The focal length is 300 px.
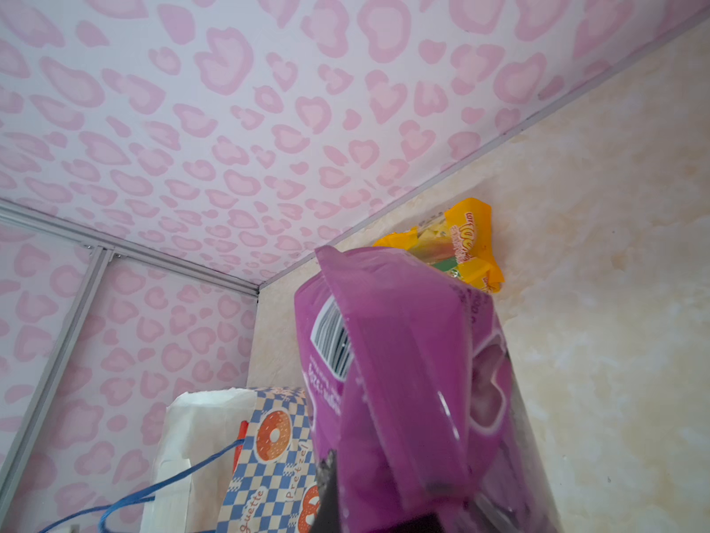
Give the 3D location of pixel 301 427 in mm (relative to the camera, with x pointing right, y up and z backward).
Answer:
(-62, -181, -363)

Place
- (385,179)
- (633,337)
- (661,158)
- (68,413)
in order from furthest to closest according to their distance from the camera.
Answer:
1. (68,413)
2. (385,179)
3. (661,158)
4. (633,337)

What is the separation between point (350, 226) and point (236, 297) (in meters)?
0.497

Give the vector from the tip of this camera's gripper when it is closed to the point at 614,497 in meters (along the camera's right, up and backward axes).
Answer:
(0.248, -0.159, -0.178)

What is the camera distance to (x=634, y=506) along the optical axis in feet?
0.856

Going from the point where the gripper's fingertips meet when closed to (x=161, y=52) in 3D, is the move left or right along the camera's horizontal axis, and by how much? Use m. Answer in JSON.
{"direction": "left", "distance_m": 0.273}

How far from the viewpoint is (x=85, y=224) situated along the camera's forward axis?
0.760 meters

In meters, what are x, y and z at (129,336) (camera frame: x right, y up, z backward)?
(-0.562, -0.164, -0.782)

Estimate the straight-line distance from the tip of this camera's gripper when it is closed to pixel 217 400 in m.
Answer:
0.396

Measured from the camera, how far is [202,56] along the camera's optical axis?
434 millimetres

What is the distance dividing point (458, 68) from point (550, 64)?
0.435 ft

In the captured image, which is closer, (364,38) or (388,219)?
(364,38)

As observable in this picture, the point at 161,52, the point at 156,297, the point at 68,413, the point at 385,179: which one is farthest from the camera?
the point at 156,297

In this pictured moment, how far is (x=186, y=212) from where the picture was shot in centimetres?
72.1

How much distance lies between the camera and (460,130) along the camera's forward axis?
1.684ft

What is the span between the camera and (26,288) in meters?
0.686

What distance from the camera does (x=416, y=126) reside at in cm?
51.0

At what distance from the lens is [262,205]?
0.694 metres

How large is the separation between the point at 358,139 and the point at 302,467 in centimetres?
47.6

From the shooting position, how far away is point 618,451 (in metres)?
0.279

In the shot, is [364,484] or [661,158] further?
[661,158]

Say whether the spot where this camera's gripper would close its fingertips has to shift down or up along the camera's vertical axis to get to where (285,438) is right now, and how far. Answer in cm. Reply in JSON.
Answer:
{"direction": "down", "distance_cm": 13.4}

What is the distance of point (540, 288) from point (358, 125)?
37.3cm

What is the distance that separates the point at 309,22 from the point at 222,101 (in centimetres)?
18.7

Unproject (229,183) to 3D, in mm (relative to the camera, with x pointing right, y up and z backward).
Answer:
(-260, 161, -640)

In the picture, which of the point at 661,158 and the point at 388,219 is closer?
the point at 661,158
